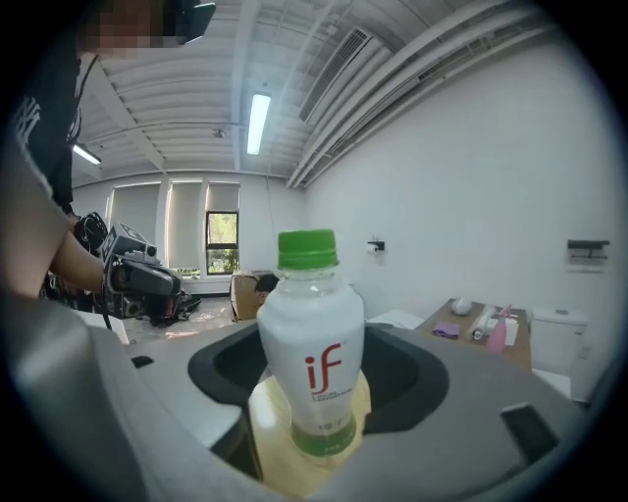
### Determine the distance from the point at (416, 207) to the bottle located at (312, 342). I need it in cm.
~144.6 centimetres

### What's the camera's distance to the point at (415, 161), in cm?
~107.5 centimetres

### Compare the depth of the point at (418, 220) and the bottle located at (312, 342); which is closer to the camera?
the bottle located at (312, 342)

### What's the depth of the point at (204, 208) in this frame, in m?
~2.606 metres

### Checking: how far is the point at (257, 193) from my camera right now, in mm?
~2990 millimetres

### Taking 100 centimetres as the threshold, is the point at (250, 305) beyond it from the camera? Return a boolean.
true

